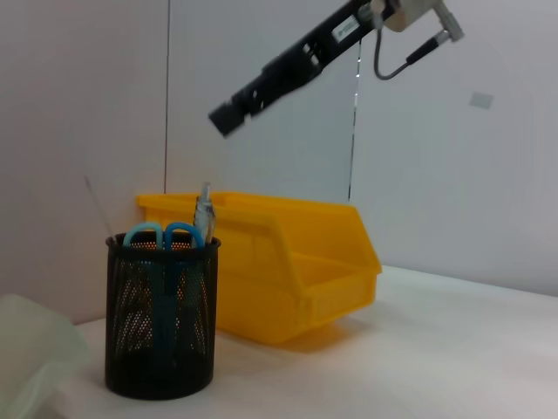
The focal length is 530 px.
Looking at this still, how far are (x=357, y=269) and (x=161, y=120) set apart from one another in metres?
0.26

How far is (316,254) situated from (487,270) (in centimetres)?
34.0

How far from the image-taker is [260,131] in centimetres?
69.7

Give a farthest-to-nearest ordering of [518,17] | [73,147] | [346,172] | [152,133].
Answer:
1. [346,172]
2. [518,17]
3. [152,133]
4. [73,147]

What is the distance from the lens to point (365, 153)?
0.87 m

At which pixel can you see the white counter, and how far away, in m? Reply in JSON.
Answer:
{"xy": [436, 358], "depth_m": 0.472}

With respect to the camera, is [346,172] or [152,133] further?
[346,172]

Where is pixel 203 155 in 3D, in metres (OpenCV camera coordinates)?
(-0.081, -0.066, 0.620)

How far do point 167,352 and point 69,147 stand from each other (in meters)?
0.23

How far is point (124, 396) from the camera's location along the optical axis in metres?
0.37

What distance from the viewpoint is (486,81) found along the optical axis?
76.7 centimetres

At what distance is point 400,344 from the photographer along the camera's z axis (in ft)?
1.64

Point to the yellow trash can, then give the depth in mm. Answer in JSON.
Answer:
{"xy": [288, 271], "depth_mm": 440}

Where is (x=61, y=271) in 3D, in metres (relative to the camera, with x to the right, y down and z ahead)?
(-0.195, 0.055, 0.493)

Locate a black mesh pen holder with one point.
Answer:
(163, 319)

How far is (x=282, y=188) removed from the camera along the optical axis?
0.75 m

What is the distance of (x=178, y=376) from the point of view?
0.37 m

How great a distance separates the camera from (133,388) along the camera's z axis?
364 millimetres

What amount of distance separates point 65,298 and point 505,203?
23.35 inches

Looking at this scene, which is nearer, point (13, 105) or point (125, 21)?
point (13, 105)

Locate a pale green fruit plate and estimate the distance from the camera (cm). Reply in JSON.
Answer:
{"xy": [30, 353], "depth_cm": 34.5}
